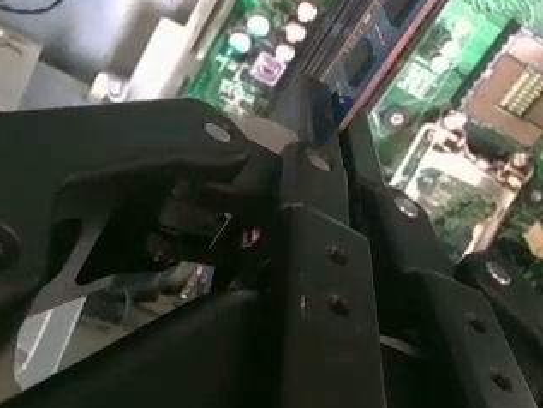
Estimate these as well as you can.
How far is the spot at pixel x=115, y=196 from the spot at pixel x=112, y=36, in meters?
roughly 0.197 meters
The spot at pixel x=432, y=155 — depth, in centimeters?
Around 27.7 centimeters.
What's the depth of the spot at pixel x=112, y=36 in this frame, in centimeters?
27.4 centimeters or so.
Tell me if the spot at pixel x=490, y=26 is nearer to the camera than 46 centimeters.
Yes
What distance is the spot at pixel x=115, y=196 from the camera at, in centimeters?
About 9.4 centimeters.
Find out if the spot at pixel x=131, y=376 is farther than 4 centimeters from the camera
Yes
